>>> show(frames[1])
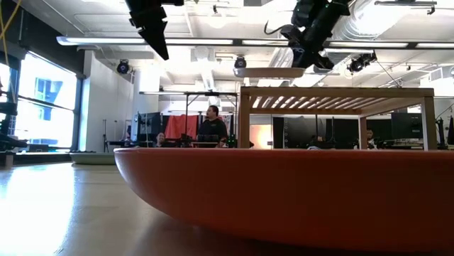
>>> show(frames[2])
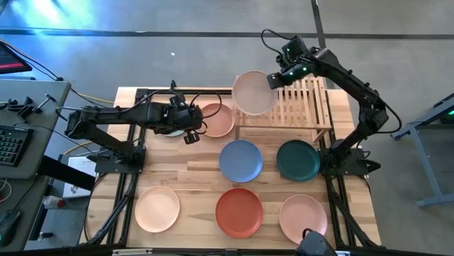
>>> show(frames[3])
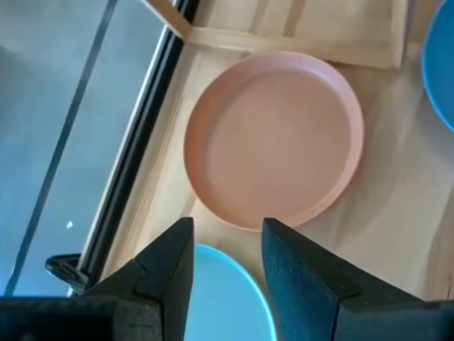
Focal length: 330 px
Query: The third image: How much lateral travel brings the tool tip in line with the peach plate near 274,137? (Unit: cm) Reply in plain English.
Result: The sideways correction needed to align the end effector with the peach plate near 274,137 is 6.5 cm to the right.
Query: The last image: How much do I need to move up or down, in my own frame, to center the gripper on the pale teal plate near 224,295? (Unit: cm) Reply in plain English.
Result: In the gripper frame, the vertical correction needed to align with the pale teal plate near 224,295 is 17.8 cm down.
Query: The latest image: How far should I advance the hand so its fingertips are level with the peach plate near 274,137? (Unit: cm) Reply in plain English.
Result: Ignoring sideways offset, the peach plate near 274,137 is ahead of the fingertips along the approach axis by 24.4 cm.
